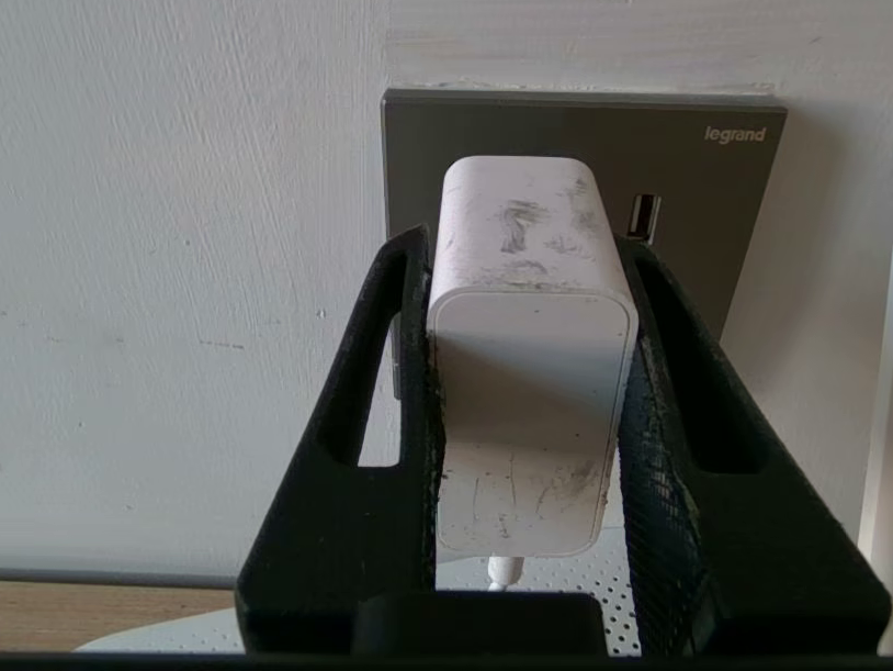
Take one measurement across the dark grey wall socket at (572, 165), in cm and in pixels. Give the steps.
Physical span ≈ 9.1 cm
Endpoints: (381, 107), (754, 221)
Span in pixels = sqrt((754 - 381)^2 + (221 - 107)^2) = 390 px
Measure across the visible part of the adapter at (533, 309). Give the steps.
Physical span ≈ 6.9 cm
Endpoints: (533, 156), (533, 557)
Span in pixels = 557 - 156 = 401 px
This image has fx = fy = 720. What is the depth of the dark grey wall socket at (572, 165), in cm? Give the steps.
Depth = focal length * physical span / span in pixels = 720 * 9.1 / 390 = 16.8 cm
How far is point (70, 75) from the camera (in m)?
0.165
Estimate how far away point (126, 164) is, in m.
0.177
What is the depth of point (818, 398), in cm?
20.8
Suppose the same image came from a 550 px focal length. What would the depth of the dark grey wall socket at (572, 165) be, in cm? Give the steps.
Depth = focal length * physical span / span in pixels = 550 * 9.1 / 390 = 12.8 cm
